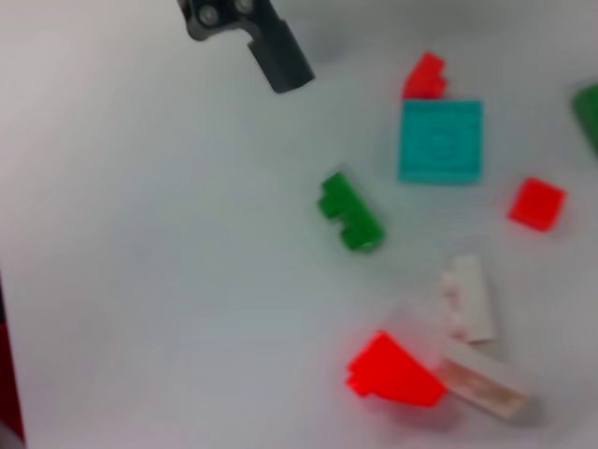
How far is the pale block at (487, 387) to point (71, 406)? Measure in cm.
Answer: It comes to 15.4 cm.
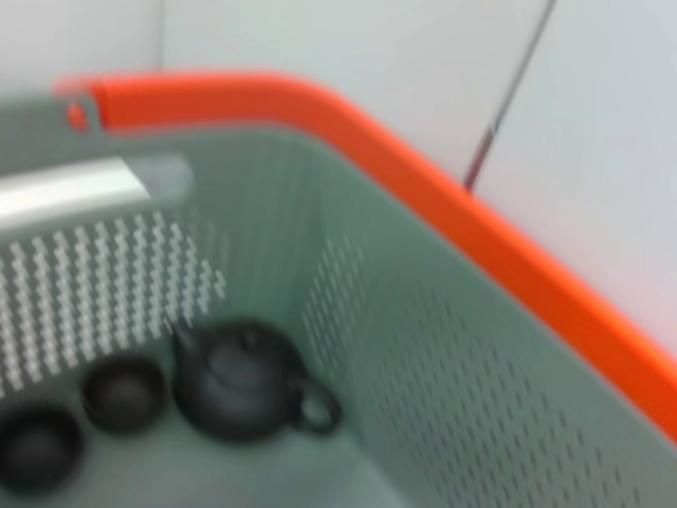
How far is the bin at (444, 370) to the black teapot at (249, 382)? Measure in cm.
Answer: It comes to 11.3 cm.
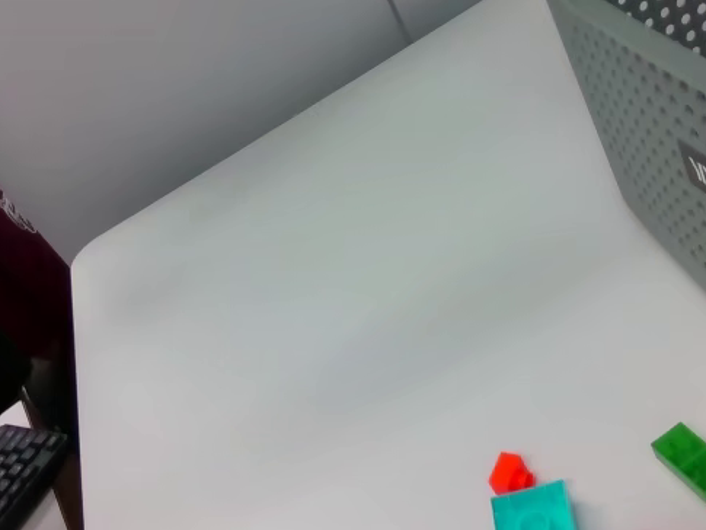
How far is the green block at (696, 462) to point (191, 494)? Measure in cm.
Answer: It comes to 25.5 cm.
